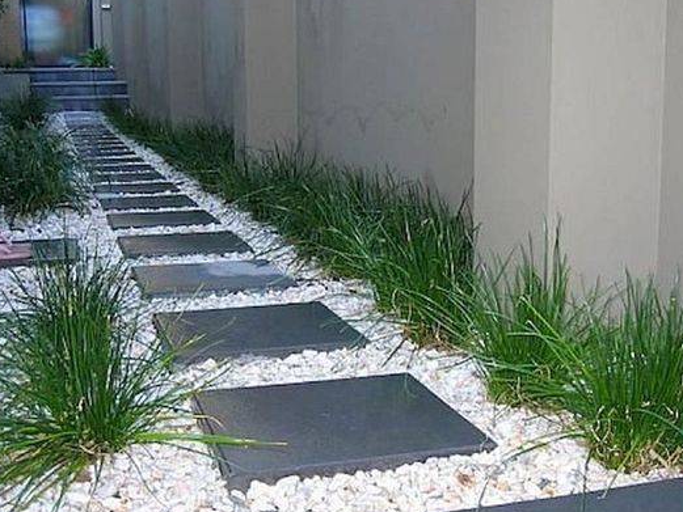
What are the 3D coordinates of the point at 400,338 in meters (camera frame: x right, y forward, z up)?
(0.19, 3.66, -0.27)

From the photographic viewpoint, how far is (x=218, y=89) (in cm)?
950

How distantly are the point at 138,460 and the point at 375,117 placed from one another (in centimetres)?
314

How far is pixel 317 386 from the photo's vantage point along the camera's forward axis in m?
3.14

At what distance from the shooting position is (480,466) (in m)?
2.58

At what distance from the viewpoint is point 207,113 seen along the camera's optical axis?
10.0 m

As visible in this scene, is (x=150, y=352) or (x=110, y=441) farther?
(x=150, y=352)

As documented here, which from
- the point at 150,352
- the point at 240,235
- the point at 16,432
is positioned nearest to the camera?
the point at 16,432

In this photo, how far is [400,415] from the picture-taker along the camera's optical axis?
9.45 ft

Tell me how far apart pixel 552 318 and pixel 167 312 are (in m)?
1.57

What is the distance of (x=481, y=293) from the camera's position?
330 centimetres

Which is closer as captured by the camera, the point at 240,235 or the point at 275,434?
the point at 275,434

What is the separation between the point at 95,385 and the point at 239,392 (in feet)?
1.94

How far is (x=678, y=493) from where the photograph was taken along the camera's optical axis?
226cm

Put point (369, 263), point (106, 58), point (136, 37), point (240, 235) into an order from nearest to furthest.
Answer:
1. point (369, 263)
2. point (240, 235)
3. point (136, 37)
4. point (106, 58)

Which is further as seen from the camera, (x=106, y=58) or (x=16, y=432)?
(x=106, y=58)

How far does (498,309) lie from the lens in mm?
3201

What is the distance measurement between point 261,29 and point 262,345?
3920mm

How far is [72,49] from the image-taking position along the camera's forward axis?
1987cm

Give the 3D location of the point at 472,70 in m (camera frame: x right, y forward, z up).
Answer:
(0.50, 4.31, 0.71)

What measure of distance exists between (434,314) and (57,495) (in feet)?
4.96

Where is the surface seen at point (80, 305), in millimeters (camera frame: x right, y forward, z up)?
(-701, 3045, -134)

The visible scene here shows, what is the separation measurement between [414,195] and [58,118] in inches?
429
